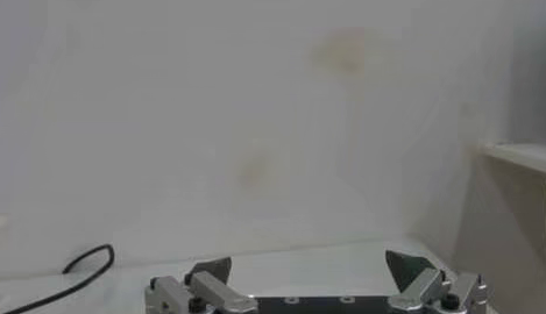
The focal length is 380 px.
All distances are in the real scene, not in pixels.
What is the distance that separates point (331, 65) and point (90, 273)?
51.1 cm

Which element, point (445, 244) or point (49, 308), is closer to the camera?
point (49, 308)

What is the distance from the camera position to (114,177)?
0.62 meters

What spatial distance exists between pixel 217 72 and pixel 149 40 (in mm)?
108

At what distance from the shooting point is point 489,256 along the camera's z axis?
68.7 centimetres

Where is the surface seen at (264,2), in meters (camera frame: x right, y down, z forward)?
(-0.012, -0.231, 0.587)

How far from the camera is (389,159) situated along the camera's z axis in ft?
2.11

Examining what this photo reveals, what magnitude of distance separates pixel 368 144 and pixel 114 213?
42.8 cm

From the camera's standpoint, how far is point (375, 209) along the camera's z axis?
0.66 m

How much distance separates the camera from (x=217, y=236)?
64.2cm

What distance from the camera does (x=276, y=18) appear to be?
591mm

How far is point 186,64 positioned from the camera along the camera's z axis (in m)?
0.59

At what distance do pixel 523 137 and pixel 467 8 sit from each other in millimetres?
246

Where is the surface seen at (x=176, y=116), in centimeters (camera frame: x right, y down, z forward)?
(-14.9, -6.2, 60.7)

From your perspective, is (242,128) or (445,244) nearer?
(242,128)

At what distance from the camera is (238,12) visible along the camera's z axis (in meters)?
0.59

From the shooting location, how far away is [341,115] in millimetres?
624

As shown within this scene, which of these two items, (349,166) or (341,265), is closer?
(341,265)

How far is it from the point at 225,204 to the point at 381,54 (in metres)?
0.35

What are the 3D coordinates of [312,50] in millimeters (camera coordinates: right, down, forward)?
(62, -165, 603)

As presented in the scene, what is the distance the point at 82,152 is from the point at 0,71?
0.16m
